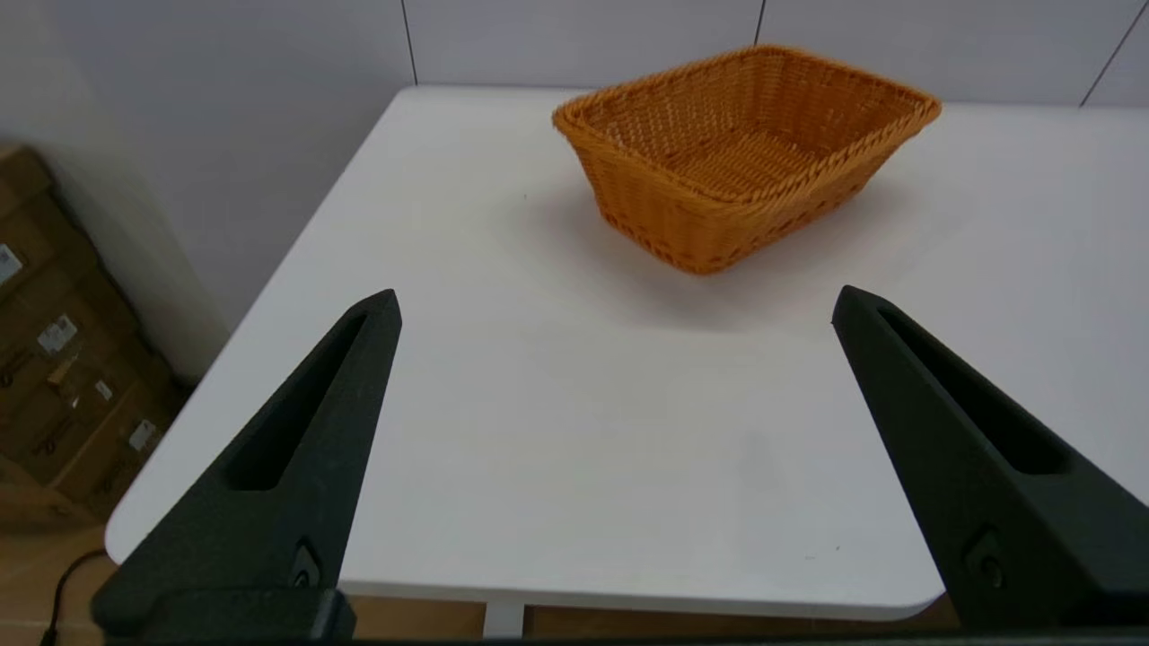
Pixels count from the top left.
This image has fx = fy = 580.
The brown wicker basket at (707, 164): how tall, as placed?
0.086 m
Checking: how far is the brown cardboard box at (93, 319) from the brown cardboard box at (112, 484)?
0.306 m
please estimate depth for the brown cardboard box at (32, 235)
0.835 m
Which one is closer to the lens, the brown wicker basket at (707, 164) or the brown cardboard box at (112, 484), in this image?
the brown wicker basket
